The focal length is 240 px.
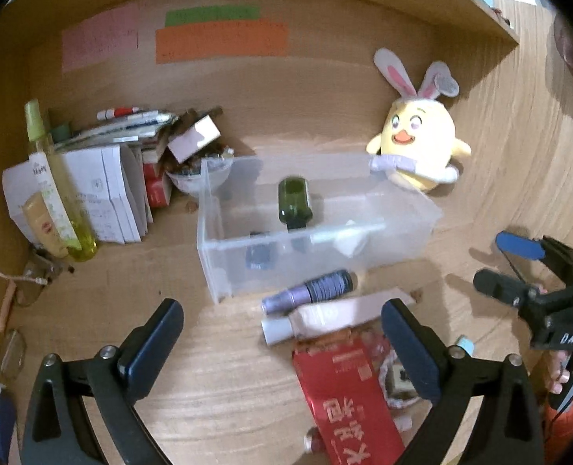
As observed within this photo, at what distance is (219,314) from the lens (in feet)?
0.699

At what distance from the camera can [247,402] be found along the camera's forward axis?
15.2cm

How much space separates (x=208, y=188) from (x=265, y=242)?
129 mm

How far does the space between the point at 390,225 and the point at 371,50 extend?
1.164ft

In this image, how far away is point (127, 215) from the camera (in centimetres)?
24.6

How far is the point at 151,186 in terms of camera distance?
290 millimetres

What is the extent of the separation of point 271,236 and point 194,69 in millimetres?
306

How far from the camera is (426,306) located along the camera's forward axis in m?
0.226

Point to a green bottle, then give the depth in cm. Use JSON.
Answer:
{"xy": [293, 203], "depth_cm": 28.4}

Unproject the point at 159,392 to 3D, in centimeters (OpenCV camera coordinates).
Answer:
(-10.4, 13.1, 14.6)

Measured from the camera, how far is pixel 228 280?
208 millimetres

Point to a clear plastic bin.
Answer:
(219, 253)

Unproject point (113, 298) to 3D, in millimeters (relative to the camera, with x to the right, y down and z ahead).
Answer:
(-189, 72, 208)

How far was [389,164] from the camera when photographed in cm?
36.6

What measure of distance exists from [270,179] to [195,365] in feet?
0.819

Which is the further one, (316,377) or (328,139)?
(328,139)

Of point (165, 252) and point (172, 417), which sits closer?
point (172, 417)

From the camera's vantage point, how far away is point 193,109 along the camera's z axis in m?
0.310

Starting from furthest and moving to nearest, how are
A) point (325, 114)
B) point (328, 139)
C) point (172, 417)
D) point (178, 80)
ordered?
1. point (328, 139)
2. point (325, 114)
3. point (178, 80)
4. point (172, 417)
